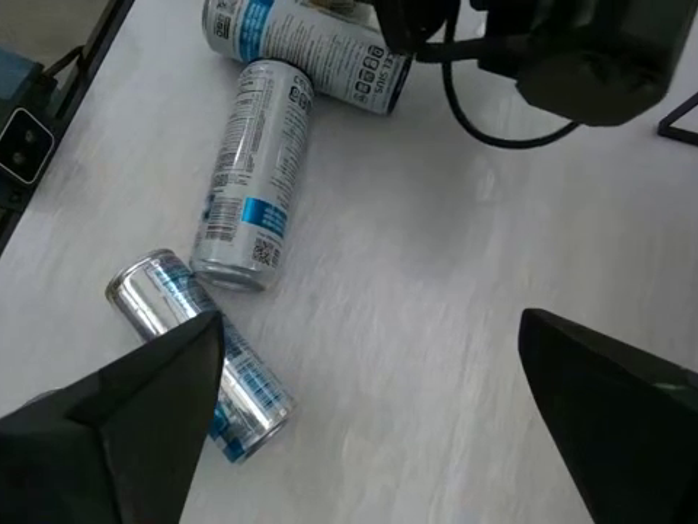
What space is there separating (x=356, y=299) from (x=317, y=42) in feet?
0.615

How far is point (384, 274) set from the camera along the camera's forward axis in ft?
1.150

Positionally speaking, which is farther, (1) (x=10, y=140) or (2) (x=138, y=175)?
(2) (x=138, y=175)

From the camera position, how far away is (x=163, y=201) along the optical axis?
0.353m

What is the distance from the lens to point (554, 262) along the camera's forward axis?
36.2 centimetres

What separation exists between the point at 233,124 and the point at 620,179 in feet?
1.000

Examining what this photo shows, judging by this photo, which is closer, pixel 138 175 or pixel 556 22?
pixel 556 22

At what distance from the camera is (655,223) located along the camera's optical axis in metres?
0.377

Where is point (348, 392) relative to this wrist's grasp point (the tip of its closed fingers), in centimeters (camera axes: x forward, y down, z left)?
(21.6, 7.1, 0.5)

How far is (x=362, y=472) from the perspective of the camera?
0.312 m

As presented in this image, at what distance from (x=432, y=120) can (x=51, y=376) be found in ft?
1.128

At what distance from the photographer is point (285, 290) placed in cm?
34.2

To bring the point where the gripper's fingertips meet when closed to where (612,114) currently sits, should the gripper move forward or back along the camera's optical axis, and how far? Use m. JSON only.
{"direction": "forward", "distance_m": 0.112}

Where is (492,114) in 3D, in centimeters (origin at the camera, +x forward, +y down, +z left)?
(39.3, -12.1, -11.7)

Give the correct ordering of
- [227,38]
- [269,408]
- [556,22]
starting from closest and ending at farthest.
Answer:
[556,22] < [269,408] < [227,38]

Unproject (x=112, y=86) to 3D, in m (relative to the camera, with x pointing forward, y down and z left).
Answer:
(0.376, -0.145, 0.195)

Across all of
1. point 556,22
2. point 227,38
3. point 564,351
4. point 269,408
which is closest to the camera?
point 564,351

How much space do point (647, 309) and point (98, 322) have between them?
40.1 cm

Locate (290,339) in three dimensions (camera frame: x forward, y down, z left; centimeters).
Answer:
(33.2, 5.5, 4.2)

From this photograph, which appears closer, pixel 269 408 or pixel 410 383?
pixel 269 408

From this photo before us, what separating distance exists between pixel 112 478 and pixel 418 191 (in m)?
0.332

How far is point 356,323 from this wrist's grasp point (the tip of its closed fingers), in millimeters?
231

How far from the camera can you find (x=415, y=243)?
0.358 m

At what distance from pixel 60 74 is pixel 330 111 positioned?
0.735ft

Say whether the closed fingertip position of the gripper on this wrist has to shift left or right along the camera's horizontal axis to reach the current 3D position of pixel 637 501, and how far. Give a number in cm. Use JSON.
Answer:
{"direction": "right", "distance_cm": 4.1}

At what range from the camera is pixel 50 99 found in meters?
0.359

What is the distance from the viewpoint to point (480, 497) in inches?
12.36
